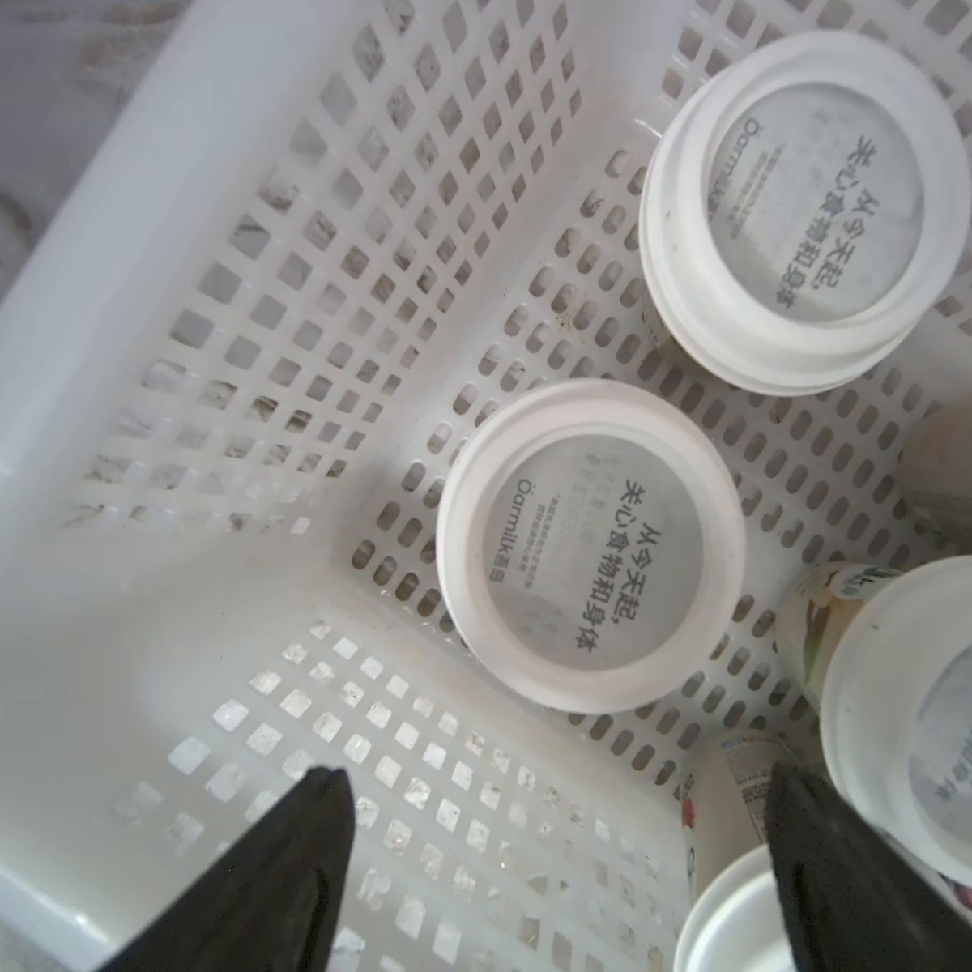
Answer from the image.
From the image, the width of the yogurt cup at column 593, row 535 is estimated at 66 millimetres.
The estimated depth of the Chobani cup at column 728, row 778 from the camera is 175 millimetres.
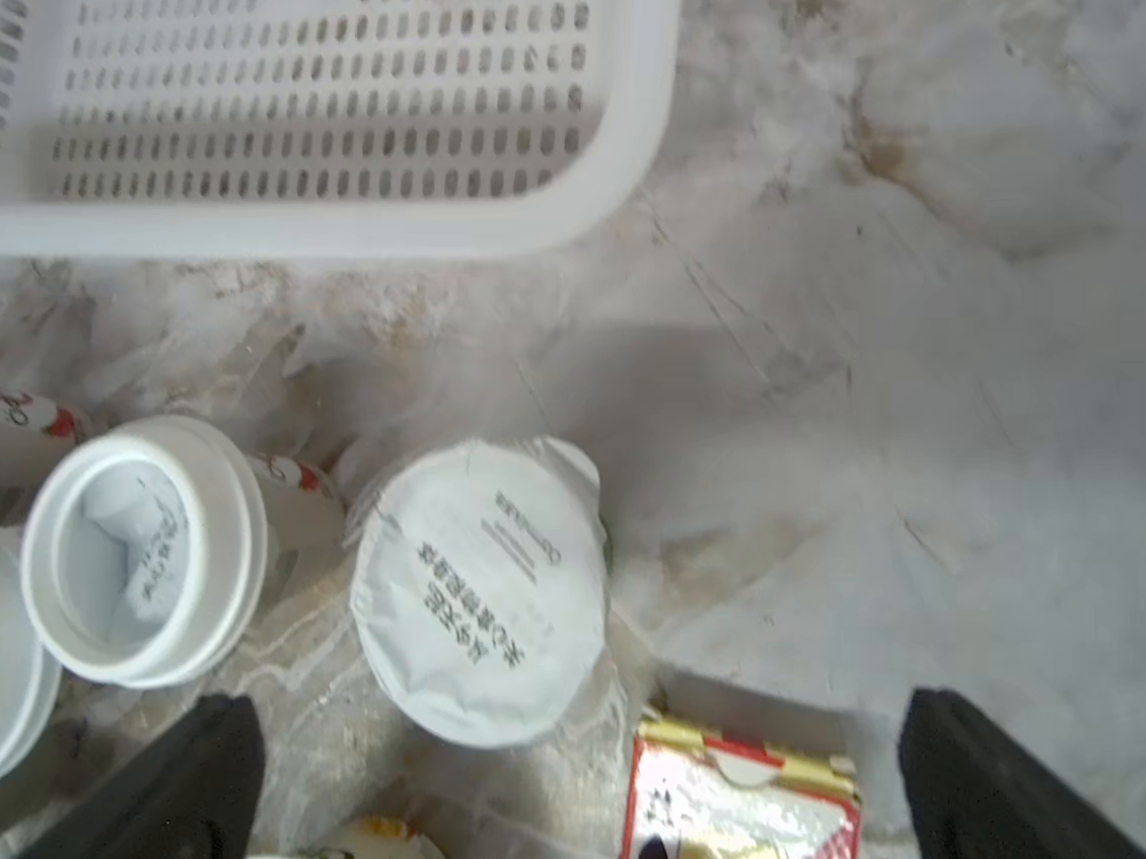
From the image, the width of the Chobani cup at column 481, row 538 is estimated at 68 millimetres.
The estimated depth of the Chobani cup at column 481, row 538 from the camera is 184 millimetres.
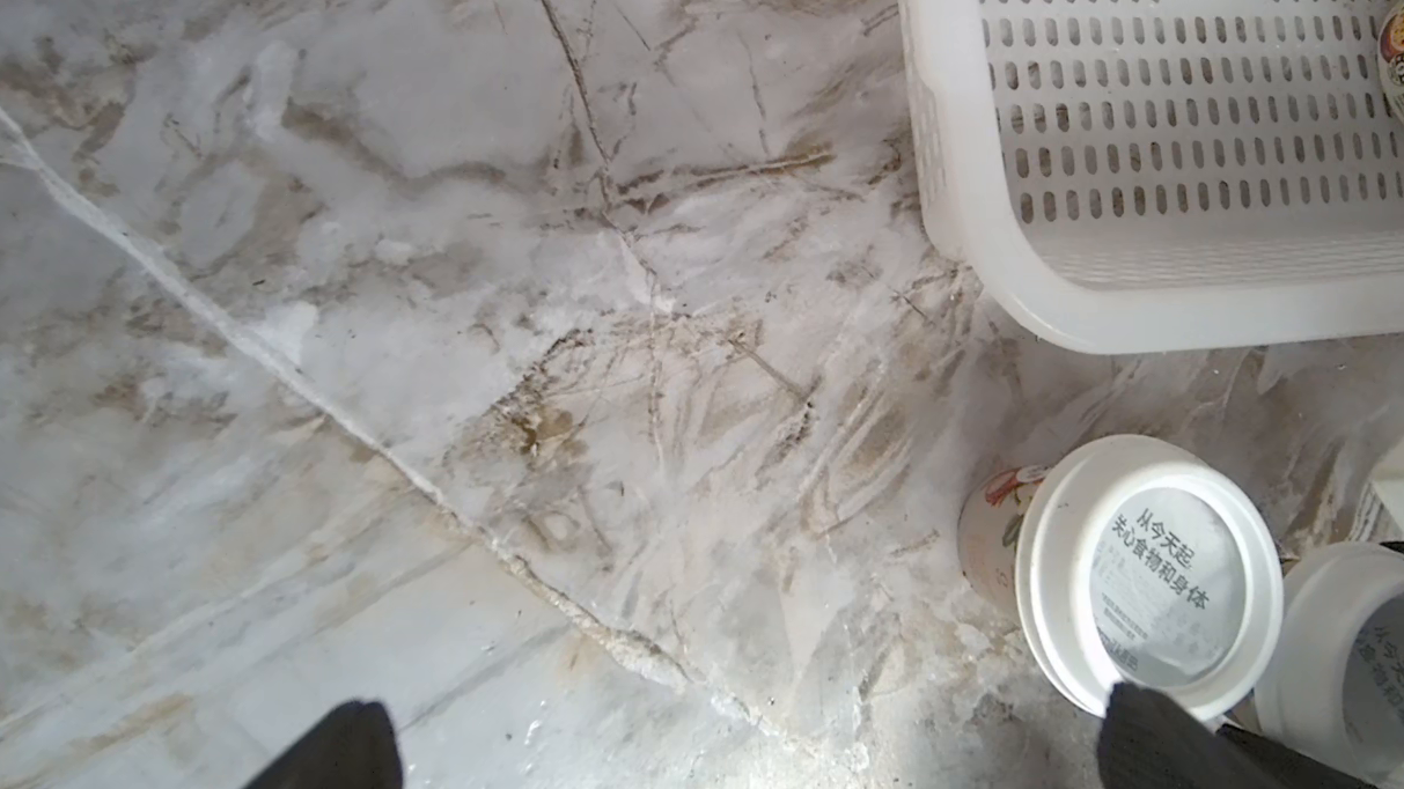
From the image, the width of the white yogurt cup at column 1123, row 547 is estimated at 68 millimetres.
The estimated depth of the white yogurt cup at column 1123, row 547 from the camera is 205 millimetres.
